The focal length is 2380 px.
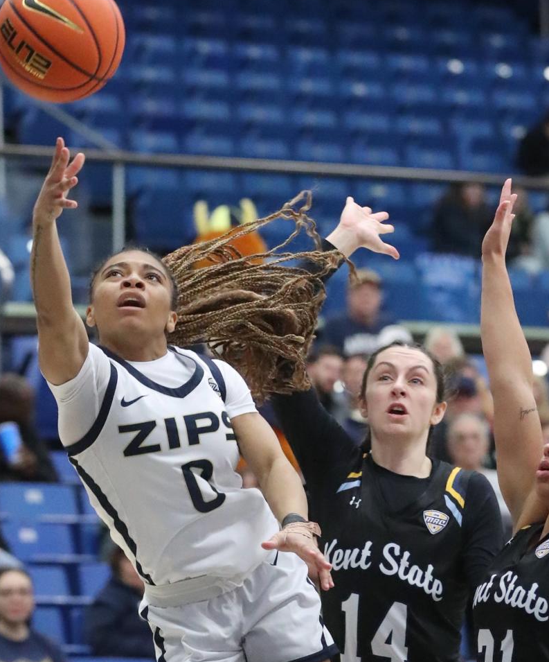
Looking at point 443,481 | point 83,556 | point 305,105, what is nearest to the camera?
point 443,481

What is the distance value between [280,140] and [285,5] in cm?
360

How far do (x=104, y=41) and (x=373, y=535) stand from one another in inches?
66.6

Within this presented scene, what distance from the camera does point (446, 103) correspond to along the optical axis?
21882 mm

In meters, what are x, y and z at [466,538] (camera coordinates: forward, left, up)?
(6.85, -0.55, -0.60)

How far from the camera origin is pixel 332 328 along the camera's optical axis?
1316 cm

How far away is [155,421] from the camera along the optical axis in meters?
5.83

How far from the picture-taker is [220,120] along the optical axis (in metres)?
20.0

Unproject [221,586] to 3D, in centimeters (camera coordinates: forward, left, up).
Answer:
(596, 13, -64)

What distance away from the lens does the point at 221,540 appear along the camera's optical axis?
590 cm

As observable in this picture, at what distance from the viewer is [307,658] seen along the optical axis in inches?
232

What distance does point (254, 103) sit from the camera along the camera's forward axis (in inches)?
814

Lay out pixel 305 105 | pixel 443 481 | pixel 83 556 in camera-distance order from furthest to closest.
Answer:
pixel 305 105 > pixel 83 556 > pixel 443 481

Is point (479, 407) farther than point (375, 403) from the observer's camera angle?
Yes

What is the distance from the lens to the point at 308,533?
5635mm

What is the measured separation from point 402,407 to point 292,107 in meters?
14.1

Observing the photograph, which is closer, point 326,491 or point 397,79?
point 326,491

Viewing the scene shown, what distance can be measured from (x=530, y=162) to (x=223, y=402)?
13599 mm

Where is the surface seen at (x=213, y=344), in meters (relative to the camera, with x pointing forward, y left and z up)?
(6.96, 0.18, -0.04)

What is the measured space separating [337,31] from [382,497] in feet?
54.6

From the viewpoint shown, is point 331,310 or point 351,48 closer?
point 331,310

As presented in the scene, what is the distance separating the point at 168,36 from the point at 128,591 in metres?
11.3

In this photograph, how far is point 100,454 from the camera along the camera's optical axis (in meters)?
5.84
